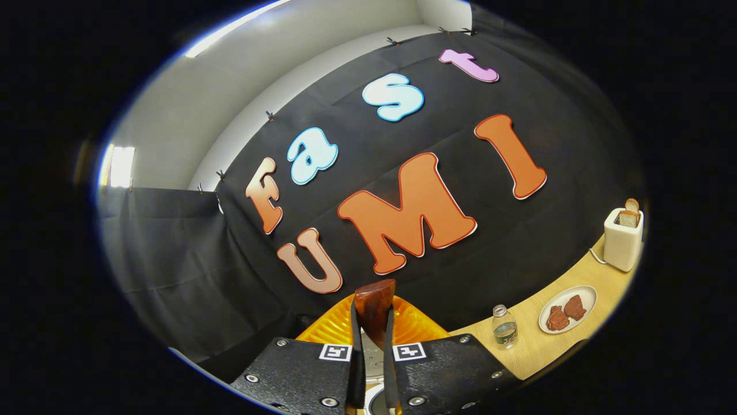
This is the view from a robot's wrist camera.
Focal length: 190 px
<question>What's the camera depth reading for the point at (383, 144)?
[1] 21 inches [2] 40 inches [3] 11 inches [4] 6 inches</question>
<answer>[1] 21 inches</answer>
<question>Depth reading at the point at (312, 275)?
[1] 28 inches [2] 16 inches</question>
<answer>[1] 28 inches</answer>
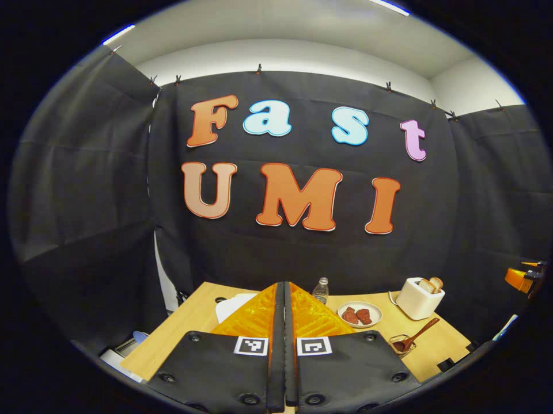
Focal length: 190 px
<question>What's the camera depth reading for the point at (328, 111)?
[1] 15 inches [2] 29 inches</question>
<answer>[2] 29 inches</answer>
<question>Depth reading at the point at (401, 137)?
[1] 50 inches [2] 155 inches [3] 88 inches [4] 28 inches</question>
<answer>[4] 28 inches</answer>
